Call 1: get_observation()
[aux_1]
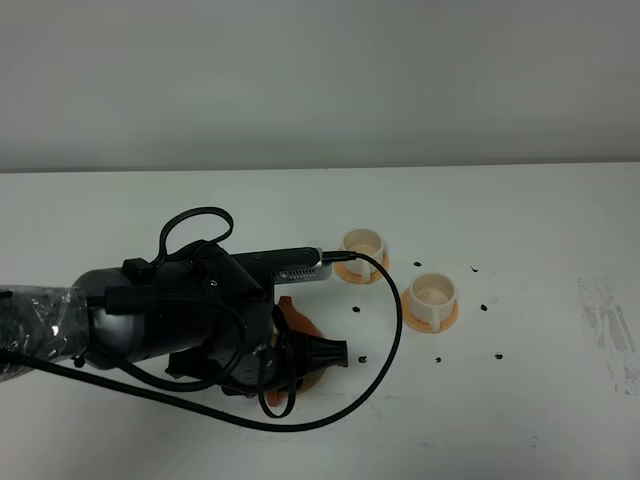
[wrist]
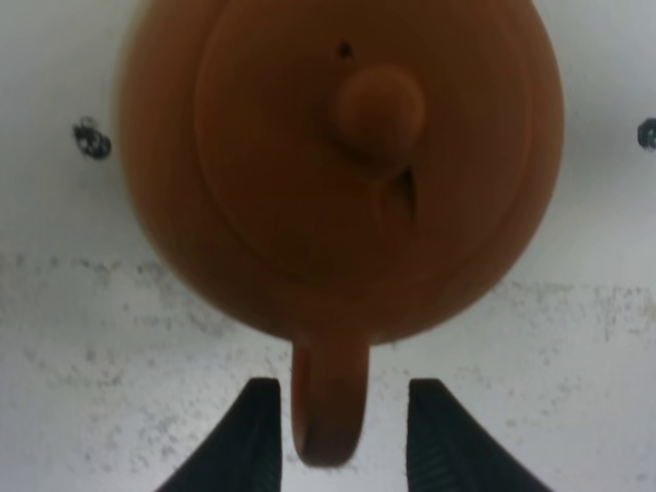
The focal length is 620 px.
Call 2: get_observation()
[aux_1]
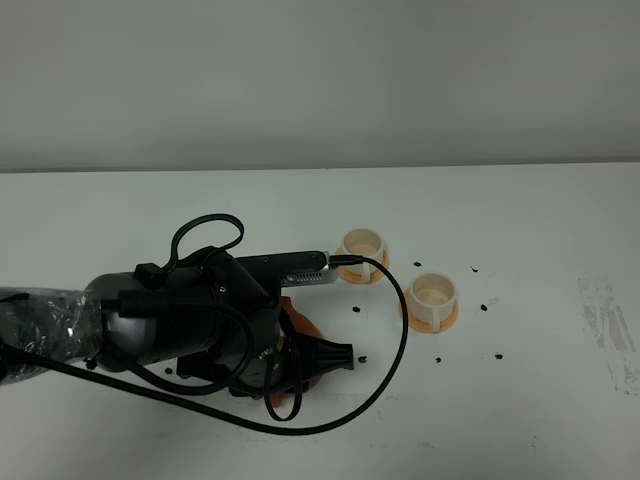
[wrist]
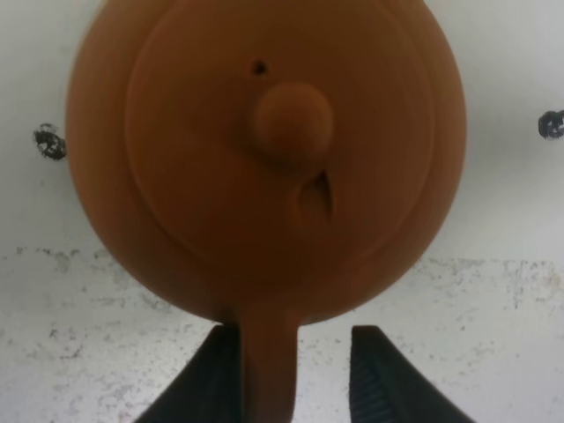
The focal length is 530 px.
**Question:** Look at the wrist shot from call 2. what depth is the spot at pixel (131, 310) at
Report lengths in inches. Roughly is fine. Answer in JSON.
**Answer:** {"value_in": 6}

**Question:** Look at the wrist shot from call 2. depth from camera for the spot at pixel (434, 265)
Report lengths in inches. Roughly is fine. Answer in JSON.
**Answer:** {"value_in": 7}

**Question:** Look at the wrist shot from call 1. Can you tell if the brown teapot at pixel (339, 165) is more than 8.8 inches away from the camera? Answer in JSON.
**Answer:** {"value": false}

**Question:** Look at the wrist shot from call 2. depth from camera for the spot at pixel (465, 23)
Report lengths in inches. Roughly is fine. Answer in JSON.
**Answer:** {"value_in": 6}

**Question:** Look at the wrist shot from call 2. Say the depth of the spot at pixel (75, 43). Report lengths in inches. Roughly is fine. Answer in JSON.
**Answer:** {"value_in": 6}

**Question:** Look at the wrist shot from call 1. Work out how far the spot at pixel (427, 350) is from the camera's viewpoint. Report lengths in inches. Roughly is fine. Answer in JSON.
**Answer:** {"value_in": 7}

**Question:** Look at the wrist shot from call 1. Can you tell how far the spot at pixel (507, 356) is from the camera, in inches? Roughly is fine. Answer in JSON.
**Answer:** {"value_in": 7}

